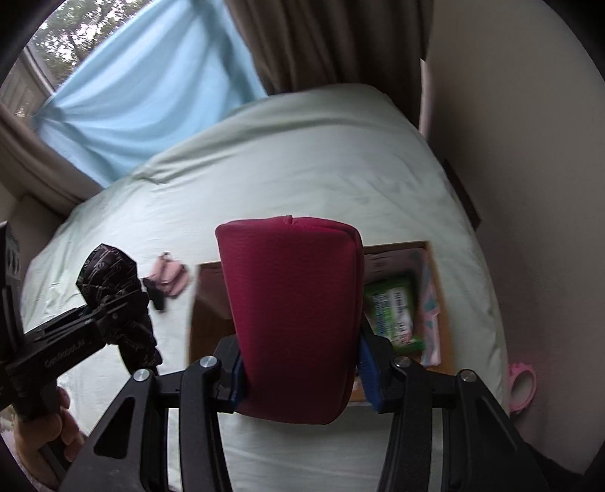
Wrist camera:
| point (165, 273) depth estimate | 0.380 metres |
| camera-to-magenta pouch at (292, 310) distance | 0.083 metres |
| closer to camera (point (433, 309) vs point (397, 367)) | point (397, 367) |
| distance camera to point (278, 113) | 0.481 metres |
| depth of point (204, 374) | 0.069 metres |
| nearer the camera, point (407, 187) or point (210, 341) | point (210, 341) |
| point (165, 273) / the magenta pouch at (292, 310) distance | 0.391 metres |
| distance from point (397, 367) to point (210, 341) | 0.263 metres |
